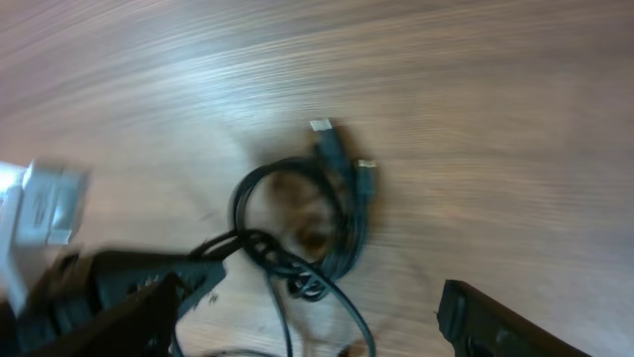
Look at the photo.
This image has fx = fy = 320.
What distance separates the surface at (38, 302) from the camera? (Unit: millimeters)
162 millimeters
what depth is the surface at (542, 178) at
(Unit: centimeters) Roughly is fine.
21 centimeters
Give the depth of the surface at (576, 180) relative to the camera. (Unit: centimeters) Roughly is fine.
20 centimeters
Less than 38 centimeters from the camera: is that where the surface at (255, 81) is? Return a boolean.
true
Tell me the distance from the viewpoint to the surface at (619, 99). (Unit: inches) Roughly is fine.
7 inches
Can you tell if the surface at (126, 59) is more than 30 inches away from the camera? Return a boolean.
false
